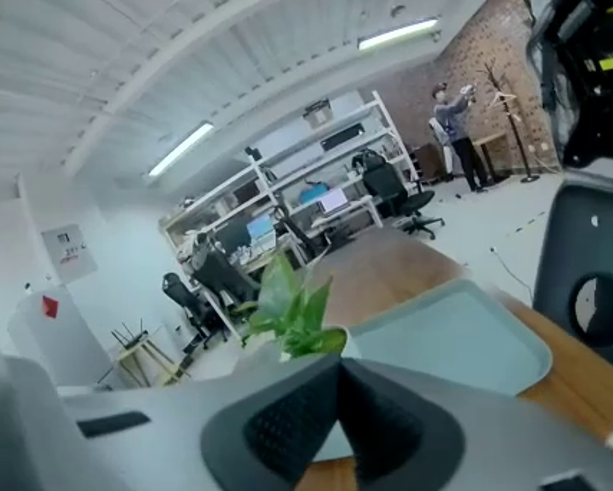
what is distance of the spot at 497,88 to the camera
Measure in meters.
Answer:
1.82
what is distance of the spot at 408,190 to the camera
Measure in meters.
Answer:
2.74
what is distance of the spot at 201,59 to the camera
Measure in meters.
Answer:
1.81
what is distance of the spot at 183,286 to the camera
Measure in meters.
Answer:
2.56
what is distance of the spot at 470,306 to the camera
Measure in meters.
Answer:
0.29
what is distance of the spot at 171,262 to the camera
Measure in meters.
Answer:
3.35
